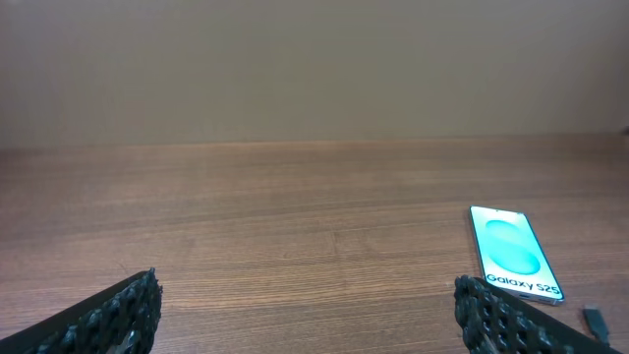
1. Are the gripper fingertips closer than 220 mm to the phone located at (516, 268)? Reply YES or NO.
NO
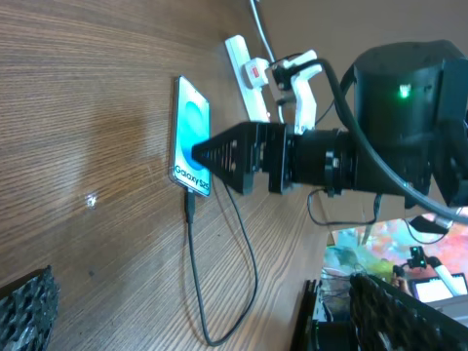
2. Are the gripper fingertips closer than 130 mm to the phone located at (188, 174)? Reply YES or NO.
NO
